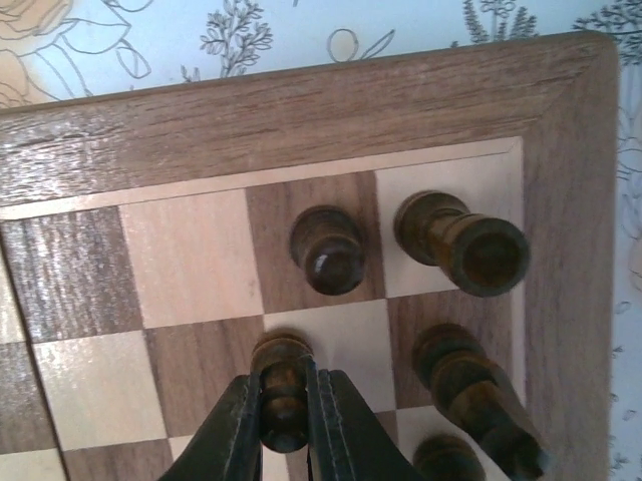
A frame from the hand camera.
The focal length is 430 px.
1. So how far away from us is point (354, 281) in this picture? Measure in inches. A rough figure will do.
It's 3 inches away.
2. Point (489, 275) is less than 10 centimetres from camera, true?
Yes.
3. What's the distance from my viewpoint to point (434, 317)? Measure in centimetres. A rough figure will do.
Approximately 11 centimetres.
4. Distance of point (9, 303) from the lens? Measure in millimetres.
I'd estimate 98 millimetres.
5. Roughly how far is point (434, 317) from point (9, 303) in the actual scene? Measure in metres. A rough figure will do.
I'd say 0.10 metres.
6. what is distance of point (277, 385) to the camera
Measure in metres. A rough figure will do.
Roughly 0.08 metres from the viewpoint.
